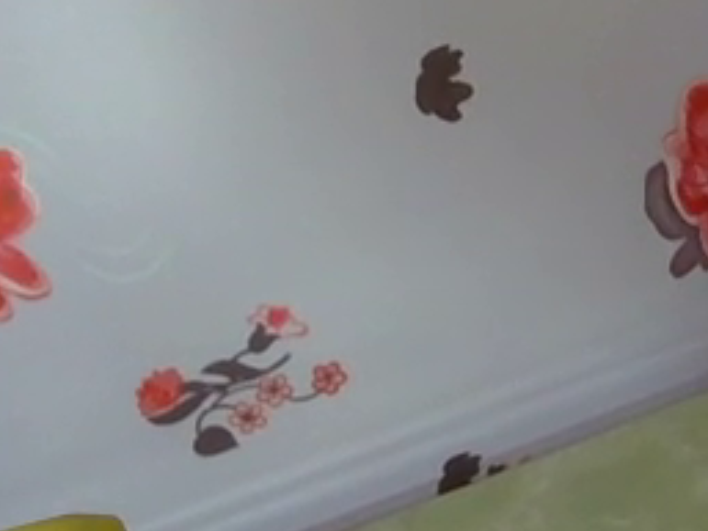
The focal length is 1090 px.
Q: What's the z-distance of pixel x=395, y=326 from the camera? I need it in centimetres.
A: Roughly 63.6cm from the viewpoint.
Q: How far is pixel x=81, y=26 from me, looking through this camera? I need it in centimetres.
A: The camera is 57.6cm from pixel x=81, y=26.
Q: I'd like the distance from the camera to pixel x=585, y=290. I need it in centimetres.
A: Looks like 63.4cm.
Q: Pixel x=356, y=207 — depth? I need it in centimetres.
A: 61.3cm, roughly.
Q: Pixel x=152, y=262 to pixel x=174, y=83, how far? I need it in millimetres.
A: 100mm
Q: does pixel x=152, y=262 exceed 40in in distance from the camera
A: No.
